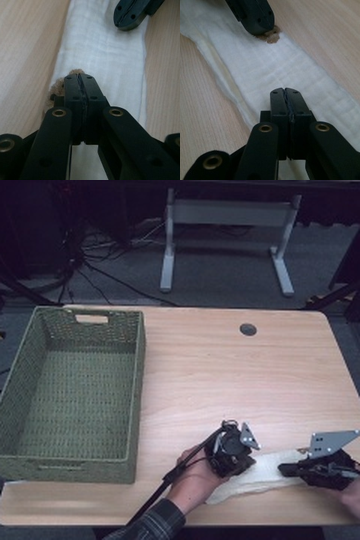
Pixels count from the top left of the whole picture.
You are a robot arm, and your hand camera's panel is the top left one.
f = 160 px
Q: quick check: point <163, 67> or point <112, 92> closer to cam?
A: point <112, 92>
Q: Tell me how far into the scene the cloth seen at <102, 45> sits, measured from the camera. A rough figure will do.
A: 13 cm
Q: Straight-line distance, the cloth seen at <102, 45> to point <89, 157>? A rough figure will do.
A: 9 cm
